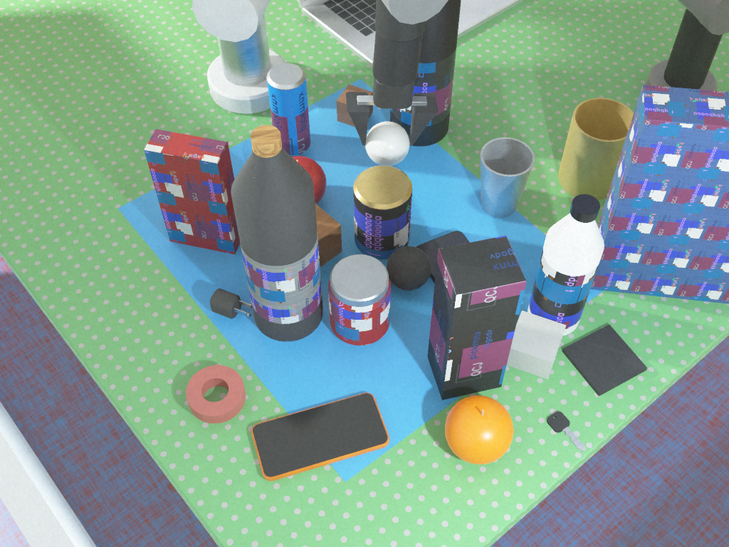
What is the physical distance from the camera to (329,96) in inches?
54.00

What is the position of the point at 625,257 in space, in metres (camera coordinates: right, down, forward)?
(0.320, -0.020, 1.090)

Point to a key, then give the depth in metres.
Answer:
[563, 426], 1.030 metres

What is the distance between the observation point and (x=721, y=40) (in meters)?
1.448

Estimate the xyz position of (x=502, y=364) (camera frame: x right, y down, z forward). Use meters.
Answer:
(0.159, 0.104, 1.020)

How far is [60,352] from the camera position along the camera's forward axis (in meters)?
1.917

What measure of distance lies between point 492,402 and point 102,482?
1.037 meters

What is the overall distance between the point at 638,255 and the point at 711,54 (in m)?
0.385

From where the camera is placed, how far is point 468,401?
982 mm

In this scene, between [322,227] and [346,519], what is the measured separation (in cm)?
37.2

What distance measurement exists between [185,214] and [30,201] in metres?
0.260

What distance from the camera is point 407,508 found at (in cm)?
97.5

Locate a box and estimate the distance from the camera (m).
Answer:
(194, 189), 1.097 m

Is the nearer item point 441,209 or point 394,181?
point 394,181

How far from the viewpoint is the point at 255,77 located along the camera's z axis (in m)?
1.325

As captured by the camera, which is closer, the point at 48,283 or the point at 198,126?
the point at 48,283

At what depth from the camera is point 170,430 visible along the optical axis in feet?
3.389

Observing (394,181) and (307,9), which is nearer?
(394,181)

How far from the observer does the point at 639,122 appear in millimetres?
941
